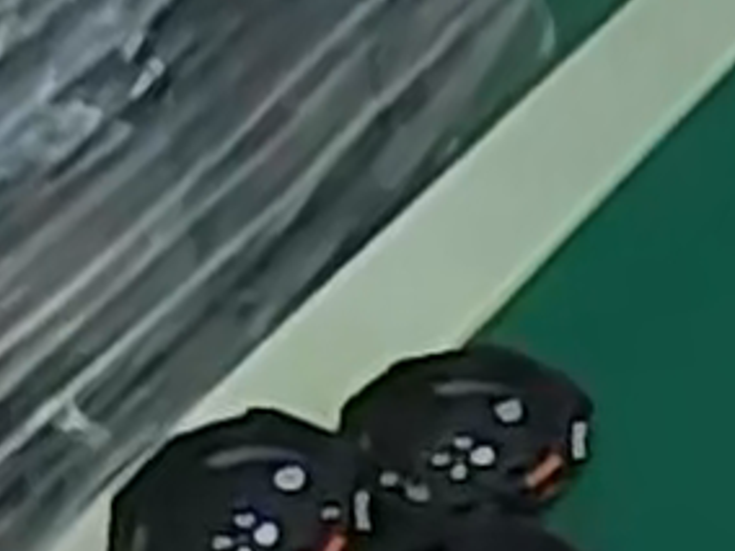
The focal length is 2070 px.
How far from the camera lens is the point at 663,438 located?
56.7 centimetres

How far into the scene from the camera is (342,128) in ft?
1.596

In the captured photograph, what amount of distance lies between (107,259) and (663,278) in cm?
16.5

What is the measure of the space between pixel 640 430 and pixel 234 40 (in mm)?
180

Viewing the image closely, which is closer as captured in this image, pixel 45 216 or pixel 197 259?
pixel 45 216

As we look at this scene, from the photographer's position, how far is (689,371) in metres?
0.556

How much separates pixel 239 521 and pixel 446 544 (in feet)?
0.142

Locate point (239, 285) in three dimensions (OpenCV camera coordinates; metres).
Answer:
(-0.028, 0.002, 0.462)

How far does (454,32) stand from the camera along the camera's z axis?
0.527 meters

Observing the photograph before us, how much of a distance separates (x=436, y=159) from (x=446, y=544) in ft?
0.486

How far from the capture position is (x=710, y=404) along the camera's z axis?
566 millimetres

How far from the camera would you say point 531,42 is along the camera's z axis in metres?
0.557

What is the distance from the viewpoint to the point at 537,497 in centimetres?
41.1

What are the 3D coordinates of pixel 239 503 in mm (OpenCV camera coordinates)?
(-26, 46, 421)

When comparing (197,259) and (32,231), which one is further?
(197,259)

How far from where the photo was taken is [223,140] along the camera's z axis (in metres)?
0.450

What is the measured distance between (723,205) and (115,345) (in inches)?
6.62

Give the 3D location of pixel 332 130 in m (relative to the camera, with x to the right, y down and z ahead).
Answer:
(-0.008, -0.033, 0.484)

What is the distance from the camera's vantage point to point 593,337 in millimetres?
537
